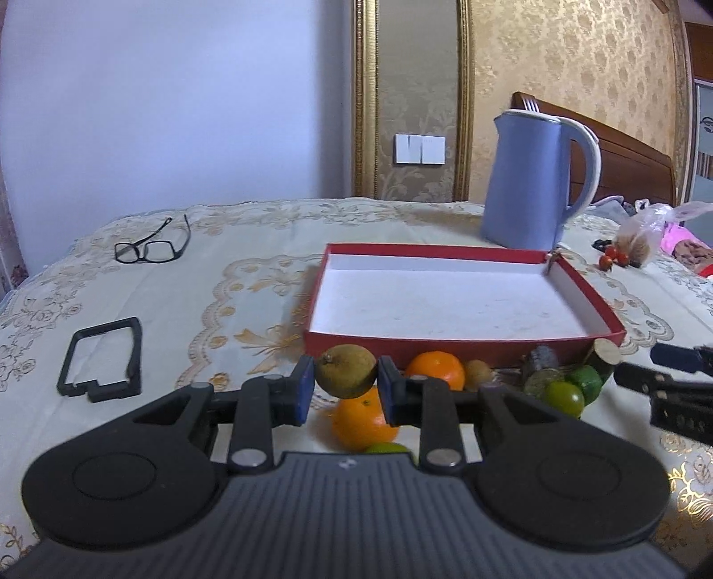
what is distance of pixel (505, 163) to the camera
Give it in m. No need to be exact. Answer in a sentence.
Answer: Relative to the camera, pixel (505, 163) sits at a depth of 0.47 m.
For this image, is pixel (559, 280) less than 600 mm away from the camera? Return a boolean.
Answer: True
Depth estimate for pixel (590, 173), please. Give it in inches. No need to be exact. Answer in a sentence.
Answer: Pixel (590, 173) appears at a camera distance of 15 in.
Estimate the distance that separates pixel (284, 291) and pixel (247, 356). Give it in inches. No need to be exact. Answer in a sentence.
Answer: The segment joining pixel (284, 291) and pixel (247, 356) has a length of 4 in.
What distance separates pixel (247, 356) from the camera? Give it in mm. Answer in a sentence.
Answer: Pixel (247, 356) is at a depth of 273 mm.
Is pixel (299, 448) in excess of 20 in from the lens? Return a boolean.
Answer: False
